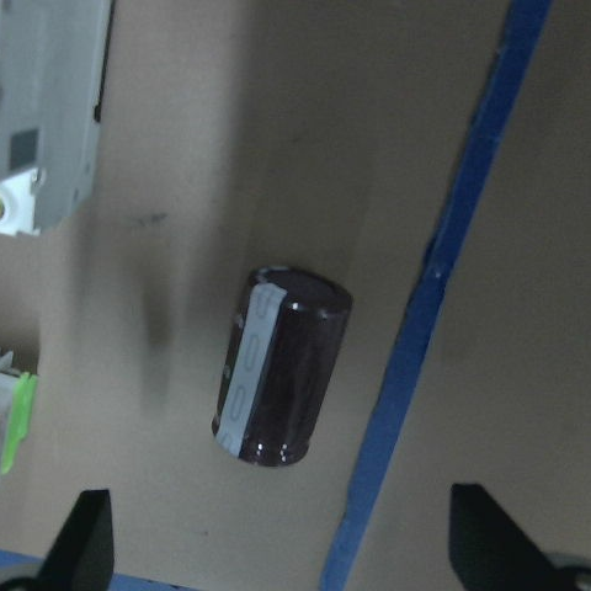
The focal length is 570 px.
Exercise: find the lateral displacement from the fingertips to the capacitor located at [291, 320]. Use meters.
right by 0.003

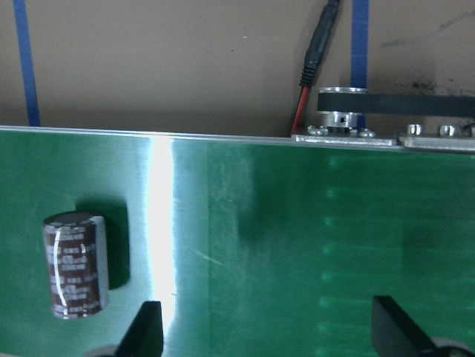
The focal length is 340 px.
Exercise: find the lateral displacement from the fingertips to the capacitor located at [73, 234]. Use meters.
left by 0.100

